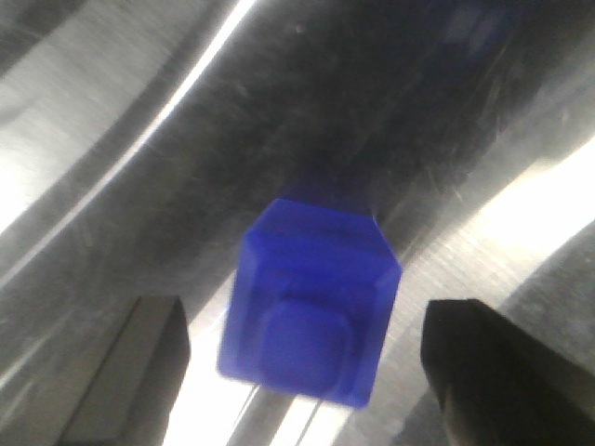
The distance from the camera to the surface at (99, 46) is 173 millimeters.
Measured from the camera, the surface at (68, 218) is 182 millimeters away.
Taking depth into account, the surface at (407, 82) and the surface at (99, 46) are 117 millimeters apart.
distance from the surface at (53, 65) to the surface at (120, 263) is roughly 80 millimeters
The surface at (128, 290) is at a depth of 186 millimeters.
